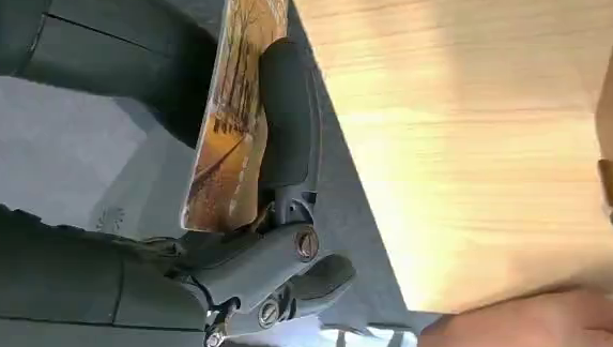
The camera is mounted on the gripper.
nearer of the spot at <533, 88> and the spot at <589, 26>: The spot at <589, 26>
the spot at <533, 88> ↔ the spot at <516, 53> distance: 2.6 centimeters
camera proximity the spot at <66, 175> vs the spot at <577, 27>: The spot at <577, 27>
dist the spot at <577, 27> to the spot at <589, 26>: 0.5 centimeters
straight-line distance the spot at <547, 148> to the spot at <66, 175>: 246.6 centimeters
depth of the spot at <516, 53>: 22.1 centimeters
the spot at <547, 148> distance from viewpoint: 27.6 centimeters
